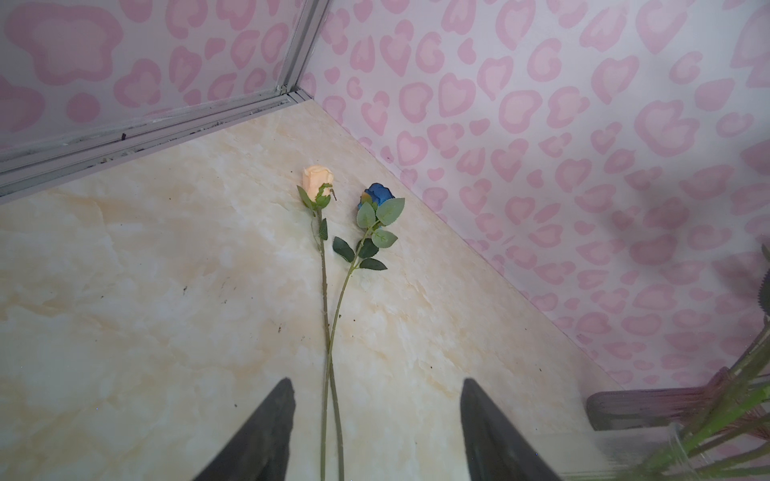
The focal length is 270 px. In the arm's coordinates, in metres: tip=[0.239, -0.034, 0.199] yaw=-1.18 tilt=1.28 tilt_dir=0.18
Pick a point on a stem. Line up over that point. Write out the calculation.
Stem: pixel (335, 405)
Spot straight below the gripper: (230, 459)
Offset right in the image ≈ 0.086 m
Offset up in the image ≈ 0.045 m
Image right, in the arm's axes = (cos(yaw), sin(yaw)) = (cos(-1.18), sin(-1.18)) = (0.381, -0.925)
Image up, in the arm's axes = (-sin(yaw), cos(yaw)) = (0.925, 0.381)
Move = offset right * image right + offset up * image up = 0.086 * (0.381, -0.925) + 0.045 * (0.925, 0.381) = (0.074, -0.062) m
New position = tip + move = (0.239, -0.034) + (0.074, -0.062) = (0.313, -0.096) m
Distance to move = sqrt(0.074^2 + (-0.062)^2) = 0.097 m
Lined up before the move (within 0.02 m)? 0.097 >= 0.02, so no
